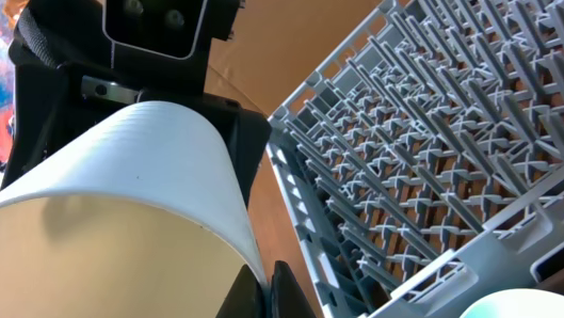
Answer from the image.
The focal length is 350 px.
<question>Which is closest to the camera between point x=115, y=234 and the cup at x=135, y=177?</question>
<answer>cup at x=135, y=177</answer>
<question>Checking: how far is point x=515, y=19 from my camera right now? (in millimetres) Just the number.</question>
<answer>478</answer>
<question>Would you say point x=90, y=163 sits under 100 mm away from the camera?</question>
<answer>Yes.</answer>
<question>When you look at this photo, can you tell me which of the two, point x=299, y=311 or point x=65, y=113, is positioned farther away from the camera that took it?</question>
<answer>point x=65, y=113</answer>
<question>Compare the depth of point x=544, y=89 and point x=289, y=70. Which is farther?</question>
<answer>point x=289, y=70</answer>
